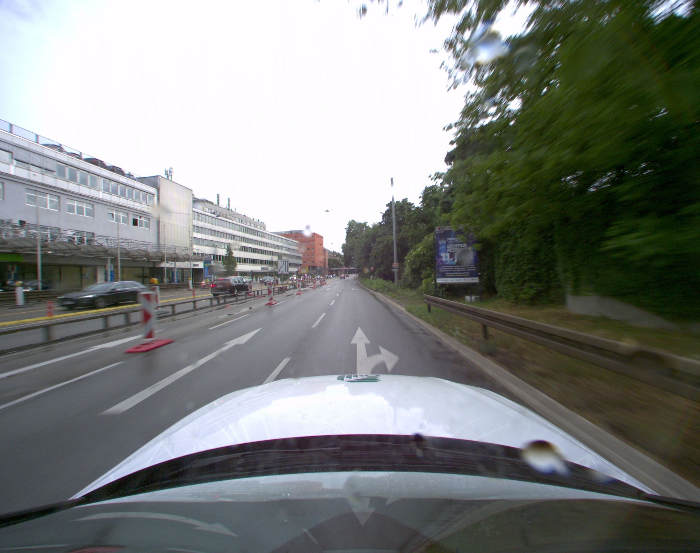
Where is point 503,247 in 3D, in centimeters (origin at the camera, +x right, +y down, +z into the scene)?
(612, -111, 1077)

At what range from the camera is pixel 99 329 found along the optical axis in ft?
27.8

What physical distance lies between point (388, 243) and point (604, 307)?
25.2 m

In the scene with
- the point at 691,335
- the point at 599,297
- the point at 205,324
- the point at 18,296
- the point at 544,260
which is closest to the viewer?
the point at 691,335

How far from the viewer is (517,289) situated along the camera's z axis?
33.1 ft

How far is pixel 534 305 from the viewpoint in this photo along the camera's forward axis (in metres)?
9.36

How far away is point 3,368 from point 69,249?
96.8 ft

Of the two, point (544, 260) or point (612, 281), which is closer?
point (612, 281)

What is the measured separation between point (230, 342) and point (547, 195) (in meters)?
7.68

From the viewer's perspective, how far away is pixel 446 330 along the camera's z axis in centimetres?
645

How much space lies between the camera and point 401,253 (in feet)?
109

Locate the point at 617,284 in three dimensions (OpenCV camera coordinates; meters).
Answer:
(5.44, 0.19, 5.43)

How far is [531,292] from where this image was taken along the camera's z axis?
939 centimetres

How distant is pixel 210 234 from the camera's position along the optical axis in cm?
7141

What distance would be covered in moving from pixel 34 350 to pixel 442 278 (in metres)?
13.0

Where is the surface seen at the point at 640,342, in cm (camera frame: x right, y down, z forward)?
(451, 105, 413)

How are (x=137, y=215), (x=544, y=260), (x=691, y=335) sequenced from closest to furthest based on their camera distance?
(x=691, y=335) → (x=544, y=260) → (x=137, y=215)

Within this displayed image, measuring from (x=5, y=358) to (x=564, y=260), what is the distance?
13.2 m

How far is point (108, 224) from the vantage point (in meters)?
37.2

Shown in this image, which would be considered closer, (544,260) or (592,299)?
(592,299)

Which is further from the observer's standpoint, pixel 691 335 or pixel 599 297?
pixel 599 297

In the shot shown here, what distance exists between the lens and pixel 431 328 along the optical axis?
7.07 meters

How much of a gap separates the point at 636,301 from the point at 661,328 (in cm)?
62
